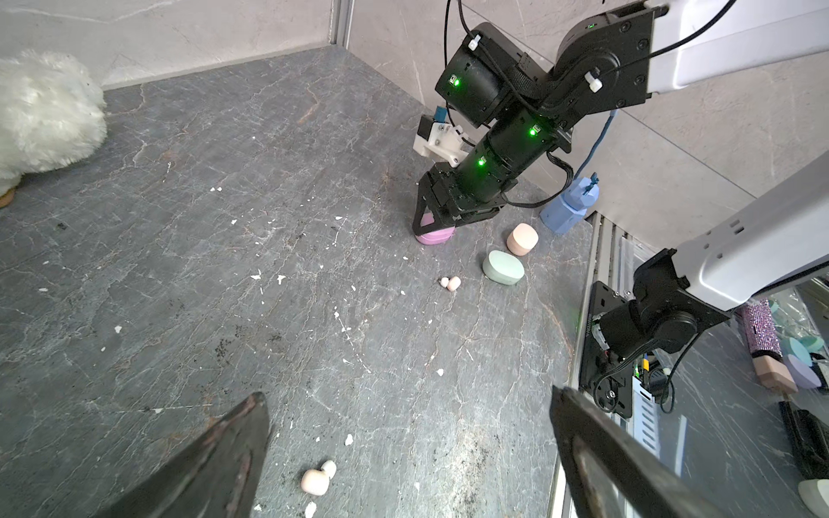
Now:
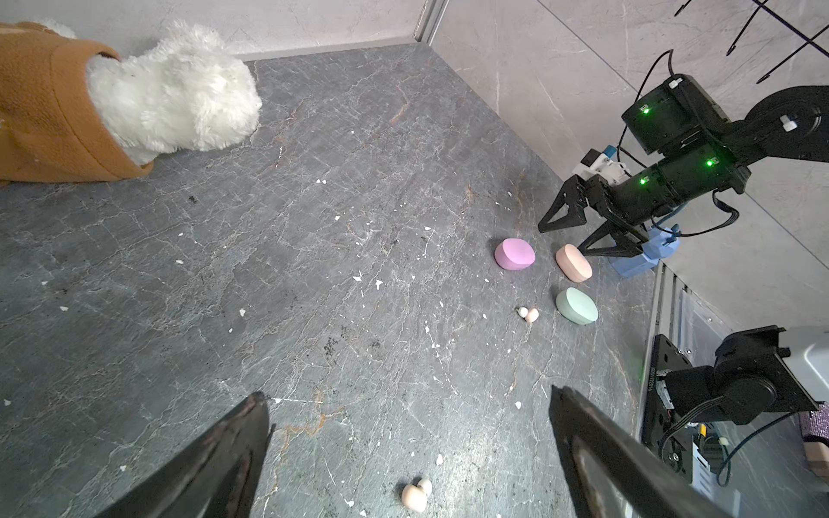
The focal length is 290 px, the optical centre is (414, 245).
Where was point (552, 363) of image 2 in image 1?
[479, 326]
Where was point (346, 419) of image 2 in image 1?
hidden
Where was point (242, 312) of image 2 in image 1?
[118, 329]
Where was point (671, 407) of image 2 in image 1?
[607, 347]
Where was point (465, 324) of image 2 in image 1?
[381, 303]
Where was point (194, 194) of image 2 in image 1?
[64, 220]
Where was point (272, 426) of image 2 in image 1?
[151, 437]
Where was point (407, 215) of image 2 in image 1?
[315, 208]
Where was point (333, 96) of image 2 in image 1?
[233, 106]
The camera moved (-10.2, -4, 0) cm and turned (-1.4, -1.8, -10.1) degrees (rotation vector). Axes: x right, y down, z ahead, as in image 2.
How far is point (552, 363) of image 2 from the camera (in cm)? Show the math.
In image 1: (479, 326)
Lens distortion: small
Without the rotation = (479, 326) rotated by (1.4, 1.8, 10.1) degrees = (473, 330)
Parallax in x = 473 - 552 = -79 px
Pixels from centre = 473 - 414 = 59 px
Depth = (focal length * move right - pixels from centre * move ahead) / parallax = (290 * (-10.2) - 59 * 0) / (-79) = (-2958 - 0) / (-79) = -2958 / (-79) = 37.4 cm
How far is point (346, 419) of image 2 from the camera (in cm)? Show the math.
In image 1: hidden, so can't triangulate
Estimated depth ~ 25.3 cm
